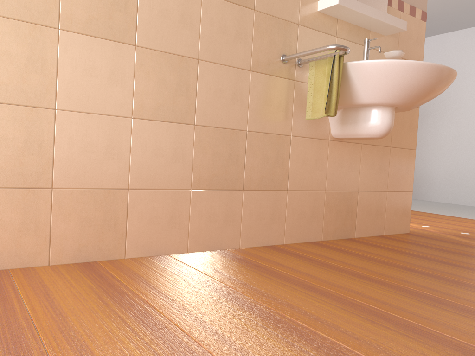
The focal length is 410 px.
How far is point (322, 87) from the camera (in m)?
1.83
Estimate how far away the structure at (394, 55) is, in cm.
235.7
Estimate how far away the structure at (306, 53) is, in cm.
183.4
